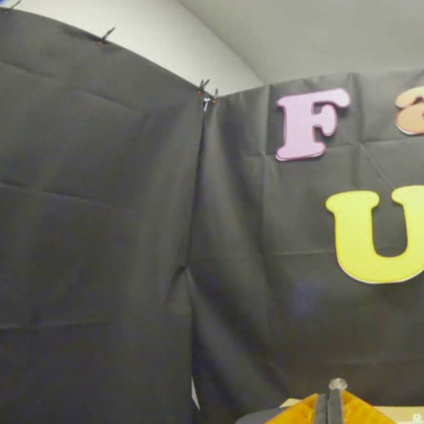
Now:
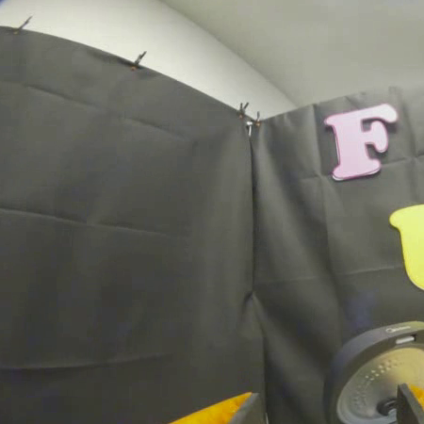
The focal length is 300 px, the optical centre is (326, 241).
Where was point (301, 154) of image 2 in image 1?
[249, 133]
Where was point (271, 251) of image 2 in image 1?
[208, 227]
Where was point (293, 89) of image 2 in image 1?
[263, 67]
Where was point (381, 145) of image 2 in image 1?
[328, 129]
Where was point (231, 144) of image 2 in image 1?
[183, 119]
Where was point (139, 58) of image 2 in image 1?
[107, 34]
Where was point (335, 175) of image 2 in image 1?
[279, 155]
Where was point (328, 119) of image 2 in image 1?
[281, 99]
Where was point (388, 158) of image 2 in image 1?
[334, 142]
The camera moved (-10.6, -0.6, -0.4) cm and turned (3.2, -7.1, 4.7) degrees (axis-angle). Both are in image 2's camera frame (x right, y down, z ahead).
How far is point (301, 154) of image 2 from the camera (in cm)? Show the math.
Same point in image 1: (249, 133)
Lens distortion: too large to triangulate
Depth: about 122.1 cm
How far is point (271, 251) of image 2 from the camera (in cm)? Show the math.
Same point in image 1: (208, 227)
Lens distortion: too large to triangulate
Depth: about 113.6 cm
